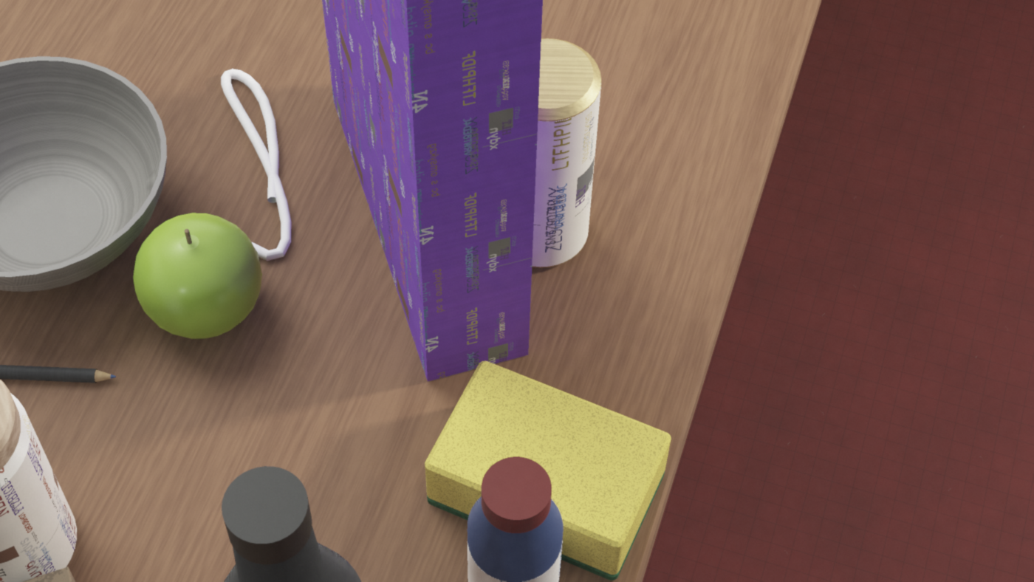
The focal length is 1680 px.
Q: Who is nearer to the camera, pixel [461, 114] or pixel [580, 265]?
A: Pretty sure it's pixel [461, 114].
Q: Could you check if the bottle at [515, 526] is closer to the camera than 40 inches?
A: yes
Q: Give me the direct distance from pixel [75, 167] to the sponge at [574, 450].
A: 13.4 inches or so.
